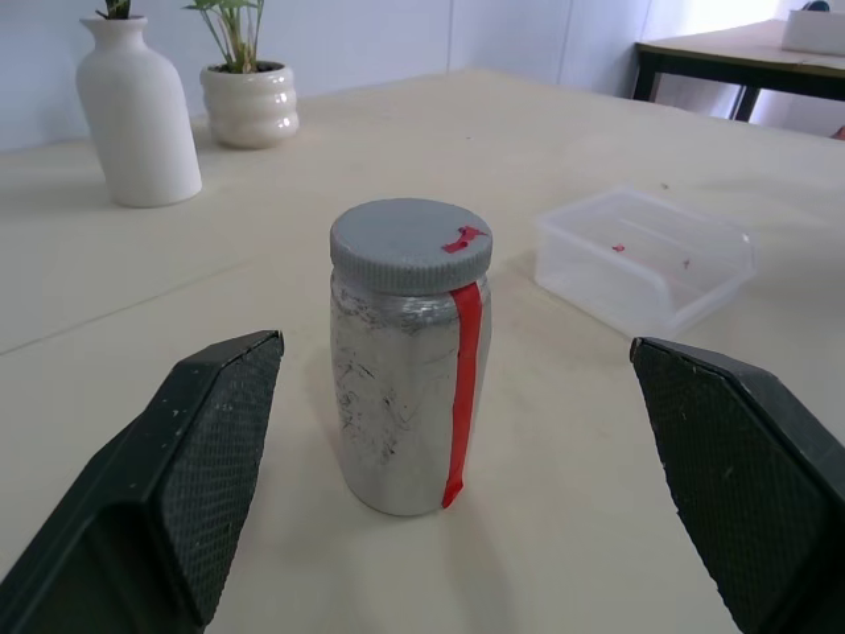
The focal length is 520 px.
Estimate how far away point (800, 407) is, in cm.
6.9
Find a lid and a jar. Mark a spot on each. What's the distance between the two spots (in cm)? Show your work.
Lid: pixel (411, 242), depth ≈ 14.9 cm
Jar: pixel (408, 371), depth ≈ 15.5 cm
Difference across the image ≈ 3.8 cm
Depth difference = 15.5 - 14.9 = 0.6 cm
Distance = sqrt(difference across the image^2 + depth difference^2) = sqrt(3.8^2 + 0.6^2) = 3.8 cm
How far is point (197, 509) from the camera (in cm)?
6.5
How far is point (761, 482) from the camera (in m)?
0.065
